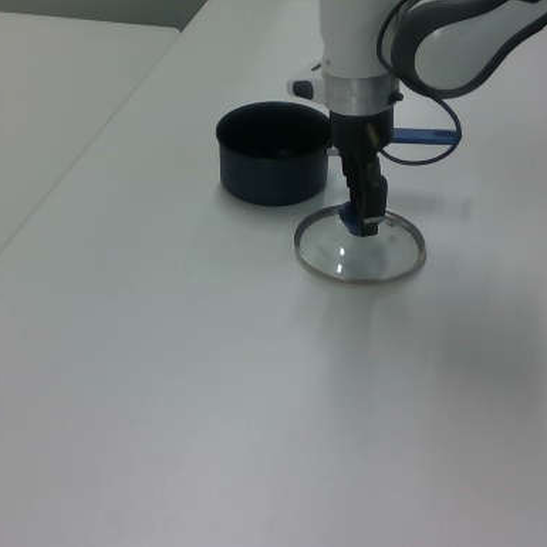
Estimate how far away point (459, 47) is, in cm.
82.9
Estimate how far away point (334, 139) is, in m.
1.034
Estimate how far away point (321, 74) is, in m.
1.000
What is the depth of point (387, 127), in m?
1.012
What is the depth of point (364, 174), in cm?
103.0
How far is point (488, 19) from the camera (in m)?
0.820
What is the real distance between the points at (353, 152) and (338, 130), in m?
0.032
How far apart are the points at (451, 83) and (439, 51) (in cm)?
3.6
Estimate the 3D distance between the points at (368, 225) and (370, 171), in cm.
8.1
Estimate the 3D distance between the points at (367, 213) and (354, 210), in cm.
10.1
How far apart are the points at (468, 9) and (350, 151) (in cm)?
24.3
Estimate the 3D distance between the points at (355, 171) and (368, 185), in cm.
4.6
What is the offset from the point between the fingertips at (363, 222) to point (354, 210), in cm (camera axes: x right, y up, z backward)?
-0.6, 1.5, -2.1
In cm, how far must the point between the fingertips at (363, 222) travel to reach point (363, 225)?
3.9
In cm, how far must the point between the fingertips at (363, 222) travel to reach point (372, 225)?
4.6
